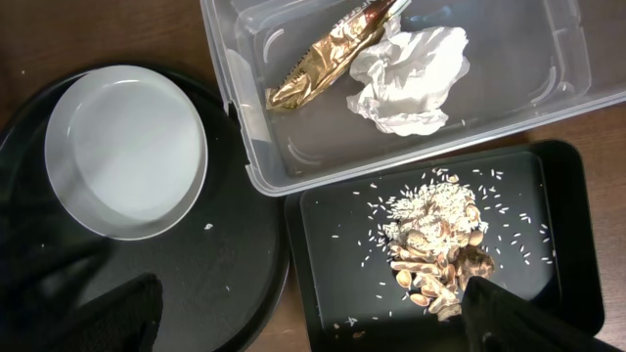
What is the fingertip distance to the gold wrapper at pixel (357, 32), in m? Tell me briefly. Roughly 0.273 m.
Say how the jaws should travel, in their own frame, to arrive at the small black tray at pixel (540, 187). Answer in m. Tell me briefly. Shift 0.231 m right, 0.071 m down and 0.214 m forward.
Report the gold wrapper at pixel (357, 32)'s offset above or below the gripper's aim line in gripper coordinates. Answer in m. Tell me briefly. Move 0.070 m up.
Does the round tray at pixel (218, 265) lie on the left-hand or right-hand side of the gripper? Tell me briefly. Pretty sure it's left.
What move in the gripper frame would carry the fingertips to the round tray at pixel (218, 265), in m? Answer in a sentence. It's 0.103 m left, 0.167 m down and 0.207 m forward in the gripper's frame.
